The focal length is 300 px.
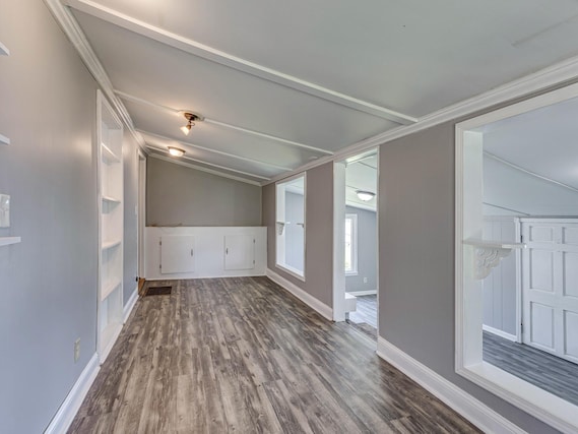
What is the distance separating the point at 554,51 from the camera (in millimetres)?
1294

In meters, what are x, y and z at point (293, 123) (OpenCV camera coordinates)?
(0.04, -0.85, 2.71)

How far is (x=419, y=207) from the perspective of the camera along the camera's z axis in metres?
2.34

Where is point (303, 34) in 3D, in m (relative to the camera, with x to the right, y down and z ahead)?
(0.07, -0.89, 1.47)

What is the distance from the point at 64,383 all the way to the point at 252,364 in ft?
4.33

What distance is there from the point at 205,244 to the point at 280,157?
2951 mm

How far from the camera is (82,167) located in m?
2.08

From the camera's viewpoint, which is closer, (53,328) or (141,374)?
(53,328)

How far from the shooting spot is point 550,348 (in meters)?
4.11

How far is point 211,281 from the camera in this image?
5861 mm

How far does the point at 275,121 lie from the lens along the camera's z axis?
108 inches

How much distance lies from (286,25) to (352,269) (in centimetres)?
628

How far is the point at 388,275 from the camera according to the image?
271 cm

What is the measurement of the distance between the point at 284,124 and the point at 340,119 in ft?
1.83

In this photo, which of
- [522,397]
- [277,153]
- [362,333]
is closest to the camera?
[522,397]

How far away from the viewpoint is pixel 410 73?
1655 mm

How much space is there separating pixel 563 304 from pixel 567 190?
194cm

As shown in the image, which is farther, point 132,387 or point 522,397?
point 132,387

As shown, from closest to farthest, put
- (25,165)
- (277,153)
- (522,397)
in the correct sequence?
(25,165), (522,397), (277,153)

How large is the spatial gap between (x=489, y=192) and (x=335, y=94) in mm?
2862

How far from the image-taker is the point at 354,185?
16.9 ft

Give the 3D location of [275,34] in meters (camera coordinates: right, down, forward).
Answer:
(-0.07, -0.91, 1.50)

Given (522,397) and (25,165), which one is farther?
(522,397)
